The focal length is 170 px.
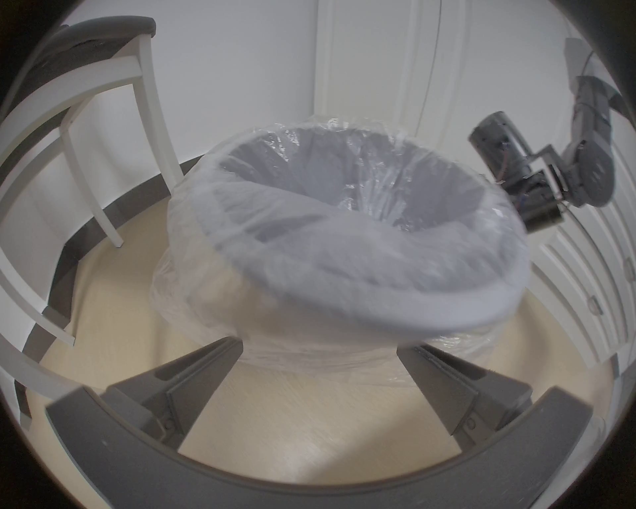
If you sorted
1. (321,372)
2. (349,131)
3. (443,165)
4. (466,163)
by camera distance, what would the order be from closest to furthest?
(443,165) → (349,131) → (321,372) → (466,163)

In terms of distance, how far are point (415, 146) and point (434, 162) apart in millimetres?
30

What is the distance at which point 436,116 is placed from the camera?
300 millimetres

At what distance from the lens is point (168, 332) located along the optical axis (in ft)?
0.74

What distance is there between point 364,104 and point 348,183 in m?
0.43

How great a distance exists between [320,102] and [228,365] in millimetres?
750

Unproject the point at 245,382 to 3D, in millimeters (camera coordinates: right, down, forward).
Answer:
(-105, 184, 199)

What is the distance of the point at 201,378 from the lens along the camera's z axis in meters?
0.05

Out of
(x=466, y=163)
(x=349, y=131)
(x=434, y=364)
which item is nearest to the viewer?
(x=434, y=364)

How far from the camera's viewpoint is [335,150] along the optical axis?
19.1 centimetres

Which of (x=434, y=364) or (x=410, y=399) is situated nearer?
(x=434, y=364)

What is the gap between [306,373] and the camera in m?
0.22

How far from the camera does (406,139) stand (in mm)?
167

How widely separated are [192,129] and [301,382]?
795 mm

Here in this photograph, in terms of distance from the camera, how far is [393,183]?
192 mm

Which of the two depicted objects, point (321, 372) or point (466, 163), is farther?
point (466, 163)

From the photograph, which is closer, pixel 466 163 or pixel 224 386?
pixel 224 386

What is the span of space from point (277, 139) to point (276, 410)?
1.110 ft

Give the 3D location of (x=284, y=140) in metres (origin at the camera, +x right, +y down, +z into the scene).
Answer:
(-0.038, -0.126, 0.166)

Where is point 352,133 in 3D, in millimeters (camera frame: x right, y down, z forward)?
(42, -149, 182)

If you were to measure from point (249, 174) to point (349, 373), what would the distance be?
0.924 feet

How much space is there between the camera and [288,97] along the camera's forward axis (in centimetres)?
60.3

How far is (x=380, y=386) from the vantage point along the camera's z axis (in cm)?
20.5
